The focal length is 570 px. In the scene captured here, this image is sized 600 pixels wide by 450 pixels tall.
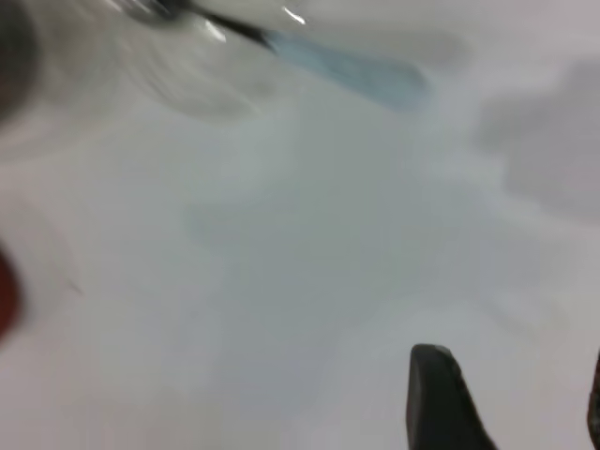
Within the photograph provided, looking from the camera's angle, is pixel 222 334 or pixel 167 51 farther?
pixel 222 334

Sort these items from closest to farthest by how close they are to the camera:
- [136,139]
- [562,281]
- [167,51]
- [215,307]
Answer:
[562,281]
[167,51]
[136,139]
[215,307]

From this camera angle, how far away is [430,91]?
0.700 feet

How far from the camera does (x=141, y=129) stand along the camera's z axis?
27.5 centimetres

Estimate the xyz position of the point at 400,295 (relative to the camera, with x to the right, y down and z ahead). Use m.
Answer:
(0.048, 0.030, 0.260)

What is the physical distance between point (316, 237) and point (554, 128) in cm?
10.9

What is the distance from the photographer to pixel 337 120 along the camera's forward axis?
23.3cm

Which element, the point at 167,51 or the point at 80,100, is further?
the point at 80,100

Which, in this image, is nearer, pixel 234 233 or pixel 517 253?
pixel 517 253

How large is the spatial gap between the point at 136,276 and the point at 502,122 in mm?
209

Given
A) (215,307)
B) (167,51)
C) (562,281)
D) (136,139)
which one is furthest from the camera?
(215,307)

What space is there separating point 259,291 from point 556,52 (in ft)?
0.56

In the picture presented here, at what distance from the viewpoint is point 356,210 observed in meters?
0.25

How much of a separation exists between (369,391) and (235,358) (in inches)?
3.03

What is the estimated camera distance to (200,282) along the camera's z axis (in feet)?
1.00

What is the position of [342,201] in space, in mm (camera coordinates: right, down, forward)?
(21, -13, 249)

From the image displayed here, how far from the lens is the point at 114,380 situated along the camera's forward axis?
37.0cm

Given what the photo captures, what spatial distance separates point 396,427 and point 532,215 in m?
0.14

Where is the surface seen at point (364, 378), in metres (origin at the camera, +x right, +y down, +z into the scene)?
(0.035, 0.075, 0.290)

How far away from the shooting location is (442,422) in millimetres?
91

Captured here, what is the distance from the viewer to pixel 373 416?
300mm

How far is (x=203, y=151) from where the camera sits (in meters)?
0.27

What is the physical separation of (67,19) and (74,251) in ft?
0.43
